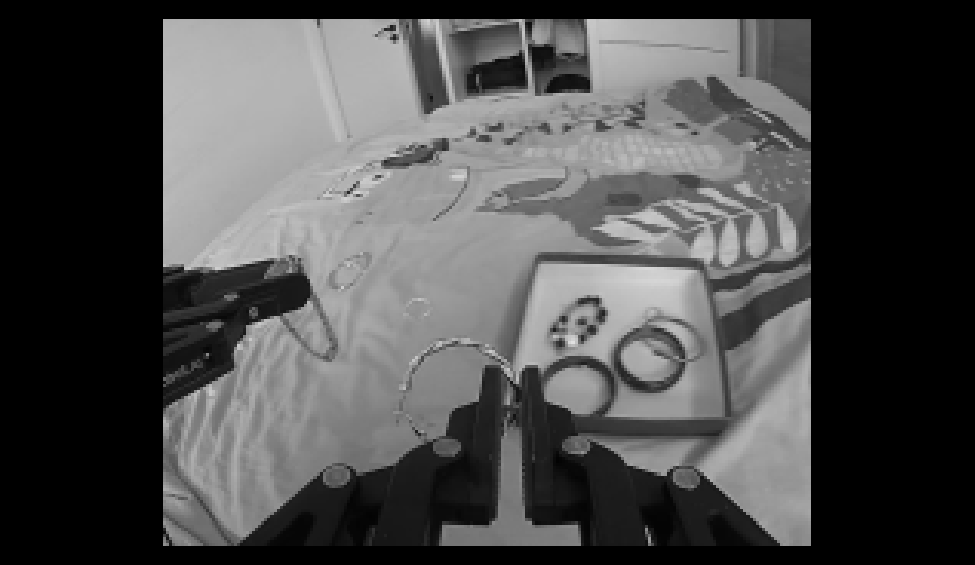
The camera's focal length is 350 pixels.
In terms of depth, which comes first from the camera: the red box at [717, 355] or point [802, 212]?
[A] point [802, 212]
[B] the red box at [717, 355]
[B]
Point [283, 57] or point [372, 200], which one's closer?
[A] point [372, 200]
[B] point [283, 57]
[A]
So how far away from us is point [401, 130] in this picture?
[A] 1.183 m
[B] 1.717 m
[A]
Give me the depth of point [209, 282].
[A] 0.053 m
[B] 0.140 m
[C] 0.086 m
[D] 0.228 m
[B]
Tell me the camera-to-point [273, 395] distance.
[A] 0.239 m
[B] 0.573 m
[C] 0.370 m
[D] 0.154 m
[C]
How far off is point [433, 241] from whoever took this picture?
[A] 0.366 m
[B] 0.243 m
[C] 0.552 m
[C]
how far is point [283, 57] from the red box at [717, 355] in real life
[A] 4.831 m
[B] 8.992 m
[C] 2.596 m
[C]
